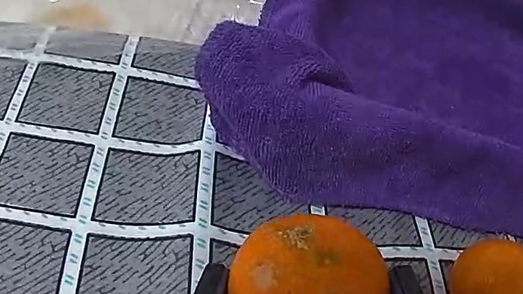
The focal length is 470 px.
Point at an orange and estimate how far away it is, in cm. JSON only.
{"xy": [309, 290], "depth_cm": 10.0}
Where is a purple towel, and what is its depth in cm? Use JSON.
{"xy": [392, 80], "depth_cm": 23.3}
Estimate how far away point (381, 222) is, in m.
0.174
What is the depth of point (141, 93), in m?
0.186
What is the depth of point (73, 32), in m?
0.194
